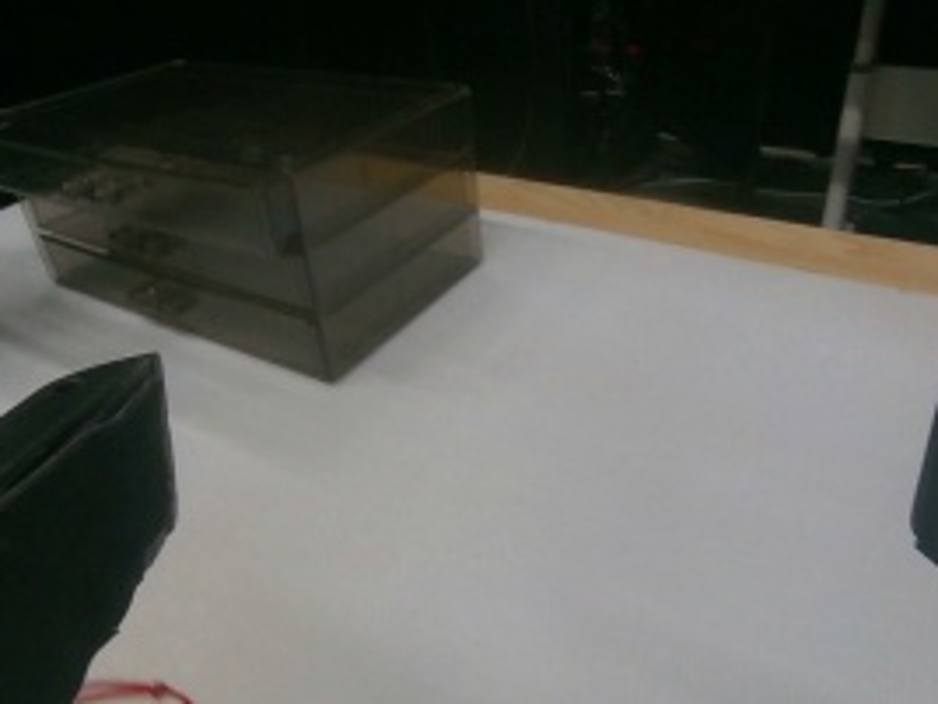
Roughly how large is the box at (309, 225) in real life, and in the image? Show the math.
Actual span ~ 25.1 cm
Edges: (26, 200), (476, 240)
Apparent span = sqrt((476 - 26)**2 + (240 - 200)**2) = 452 px
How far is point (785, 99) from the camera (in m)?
1.806
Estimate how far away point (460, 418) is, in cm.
32.5
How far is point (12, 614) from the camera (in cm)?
6.2
